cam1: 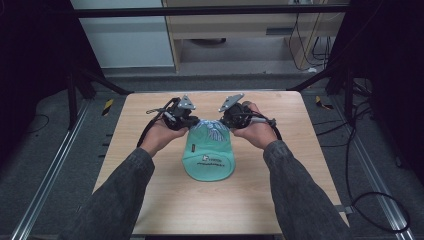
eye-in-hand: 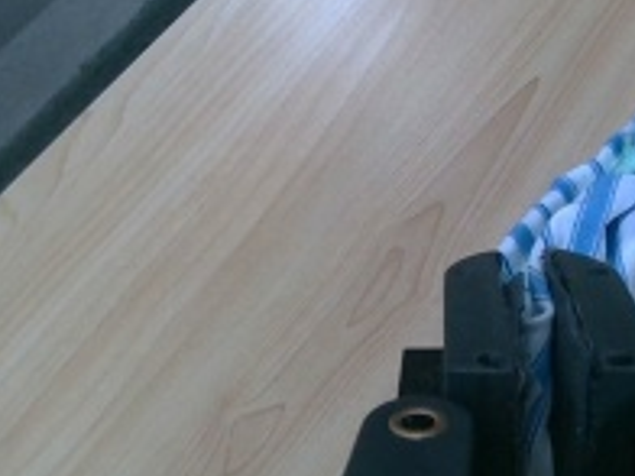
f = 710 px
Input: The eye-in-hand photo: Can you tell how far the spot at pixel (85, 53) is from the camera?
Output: Along the camera's viewing axis, the spot at pixel (85, 53) is 131.1 centimeters out.
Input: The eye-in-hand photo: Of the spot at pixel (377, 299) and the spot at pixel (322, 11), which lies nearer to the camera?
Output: When the spot at pixel (377, 299) and the spot at pixel (322, 11) are compared by distance to the camera, the closer is the spot at pixel (377, 299).
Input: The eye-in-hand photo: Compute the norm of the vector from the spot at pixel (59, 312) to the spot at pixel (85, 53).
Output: The distance of the spot at pixel (59, 312) from the spot at pixel (85, 53) is about 109.1 centimeters.
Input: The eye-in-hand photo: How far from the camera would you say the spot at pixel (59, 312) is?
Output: Relative to the camera, the spot at pixel (59, 312) sits at a depth of 31.5 centimeters.
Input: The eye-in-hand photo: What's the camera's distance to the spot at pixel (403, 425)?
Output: The z-distance from the camera to the spot at pixel (403, 425) is 7.0 centimeters.
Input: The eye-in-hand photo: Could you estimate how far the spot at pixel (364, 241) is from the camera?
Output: Relative to the camera, the spot at pixel (364, 241) sits at a depth of 28.2 centimeters.
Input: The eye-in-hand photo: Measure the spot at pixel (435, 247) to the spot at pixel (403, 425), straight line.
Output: A straight line from the spot at pixel (435, 247) to the spot at pixel (403, 425) would be 20.4 centimeters long.
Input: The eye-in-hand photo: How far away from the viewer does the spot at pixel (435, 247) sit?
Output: The depth of the spot at pixel (435, 247) is 27.0 centimeters.
